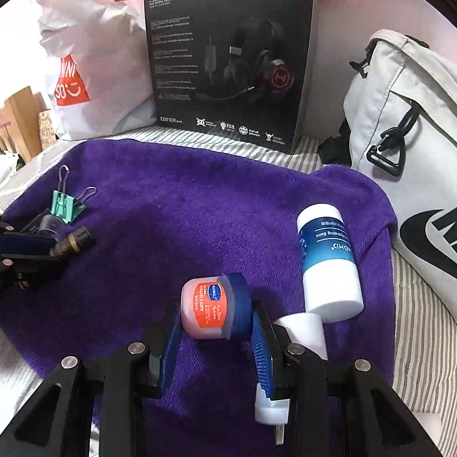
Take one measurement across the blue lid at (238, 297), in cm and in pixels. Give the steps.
Real span ≈ 3.5 cm
Endpoints: (235, 272), (243, 338)
Apparent span = √((243 - 235)² + (338 - 272)²) = 66 px
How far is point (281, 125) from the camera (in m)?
0.234
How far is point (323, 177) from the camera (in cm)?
17.1
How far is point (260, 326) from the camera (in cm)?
9.3
